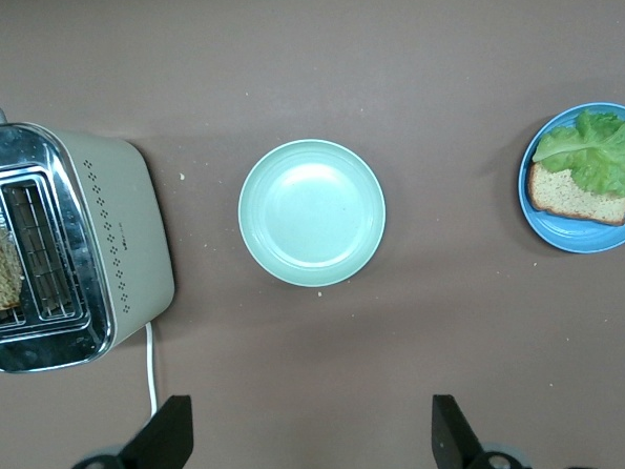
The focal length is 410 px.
Prompt: Is the gripper to the left of the toaster in the image? True or false?
Response: False.

Prompt: What's the along-axis gap between the gripper tips and the toaster, in inches? Tell me briefly.
Response: Still 9.3 inches.

